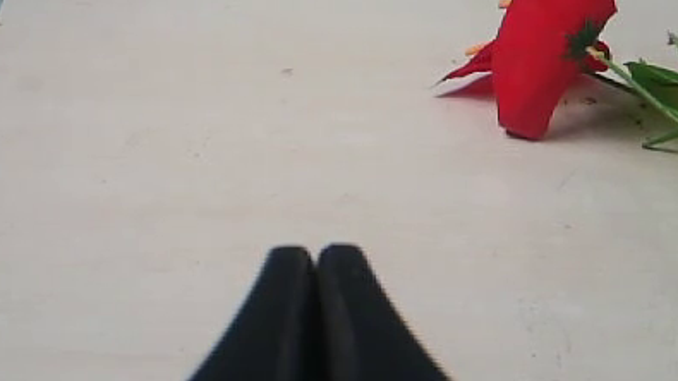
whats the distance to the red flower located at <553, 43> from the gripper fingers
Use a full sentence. From the end effector fingertips to the red flower located at <553, 43> it is 0.349 m.
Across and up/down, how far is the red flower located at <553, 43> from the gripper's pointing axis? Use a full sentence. To line the gripper up with the red flower located at <553, 43> in its own frame, it should move 0.128 m right and 0.061 m down.
